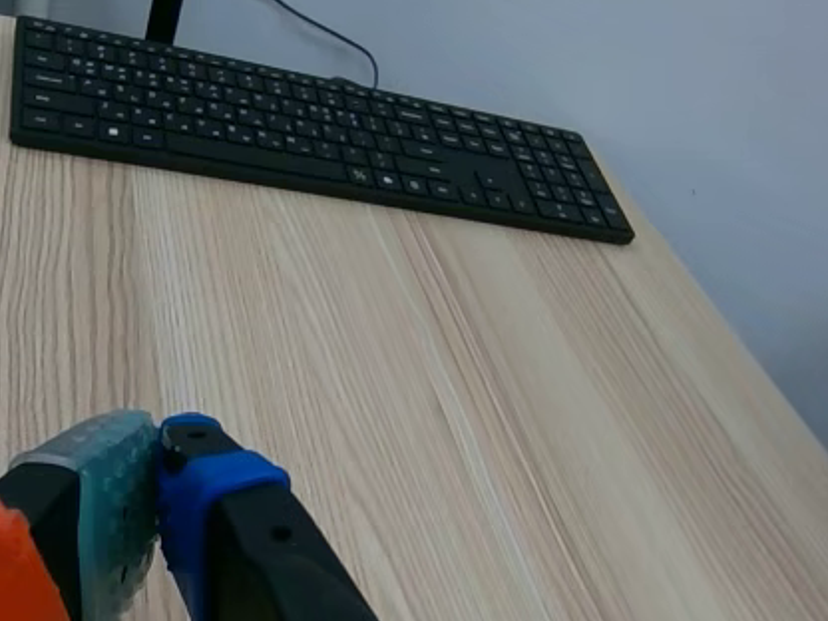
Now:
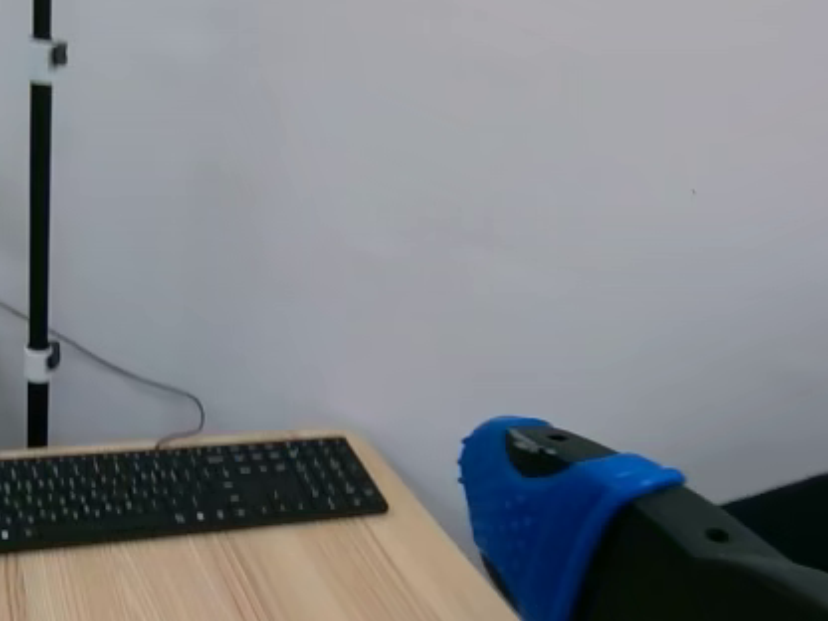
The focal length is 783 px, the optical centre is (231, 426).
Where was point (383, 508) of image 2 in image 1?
[625, 236]
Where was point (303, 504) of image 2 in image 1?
[524, 202]
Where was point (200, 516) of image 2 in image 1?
[386, 179]
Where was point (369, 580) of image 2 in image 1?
[606, 320]
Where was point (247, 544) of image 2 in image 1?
[446, 235]
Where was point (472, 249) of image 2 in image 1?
out of view
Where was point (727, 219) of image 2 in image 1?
out of view
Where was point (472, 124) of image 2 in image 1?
out of view
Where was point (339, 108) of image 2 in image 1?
out of view
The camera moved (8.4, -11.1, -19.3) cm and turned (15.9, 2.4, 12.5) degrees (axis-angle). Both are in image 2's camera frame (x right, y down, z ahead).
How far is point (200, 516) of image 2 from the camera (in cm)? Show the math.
In image 1: (386, 179)
Lens distortion: small
Without the rotation = (386, 179) rotated by (-15.9, -2.4, -12.5) degrees = (314, 381)
Parallax in y = 381 − 516 = -135 px
Pixels from centre = 381 − 426 = -45 px
Depth = (focal length × move down − pixels from centre × move ahead) ÷ parallax = (783 × (-11.1) − (-45) × (-19.3)) ÷ (-135) = (-8691.3 − 868.5) ÷ (-135) = -9559.8 ÷ (-135) = 70.8 cm
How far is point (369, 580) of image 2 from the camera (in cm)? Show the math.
In image 1: (606, 320)
Lens distortion: small
Without the rotation = (606, 320) rotated by (-15.9, -2.4, -12.5) degrees = (555, 464)
Parallax in x = 555 − 369 = 186 px
Pixels from centre = 555 − 231 = 324 px
Depth = (focal length × move right − pixels from centre × move ahead) ÷ parallax = (783 × 8.4 − 324 × (-19.3)) ÷ 186 = (6577.2 − (-6253.2)) ÷ 186 = 12830.4 ÷ 186 = 69.0 cm
